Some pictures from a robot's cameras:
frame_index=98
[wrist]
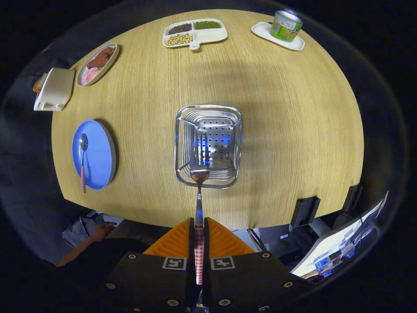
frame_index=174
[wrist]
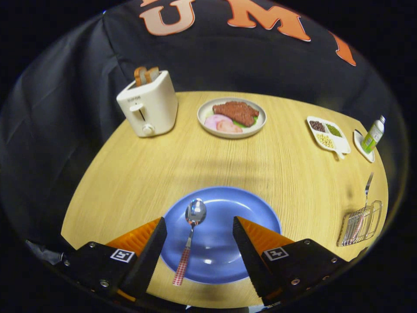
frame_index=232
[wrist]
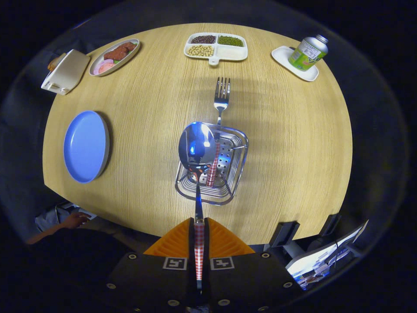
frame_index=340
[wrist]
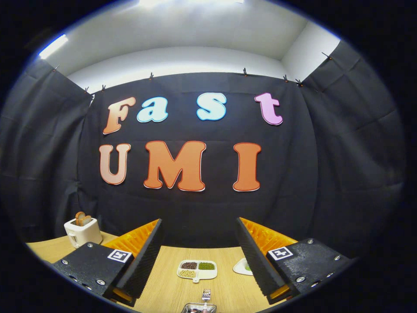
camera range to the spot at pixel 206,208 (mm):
711
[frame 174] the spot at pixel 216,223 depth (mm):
216
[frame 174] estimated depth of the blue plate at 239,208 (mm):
229
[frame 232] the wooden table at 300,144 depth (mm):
246
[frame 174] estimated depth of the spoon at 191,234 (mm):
202
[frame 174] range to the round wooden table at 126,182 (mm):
298
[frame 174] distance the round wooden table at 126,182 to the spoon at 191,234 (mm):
210
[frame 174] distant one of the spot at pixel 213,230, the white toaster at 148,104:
white toaster at 148,104
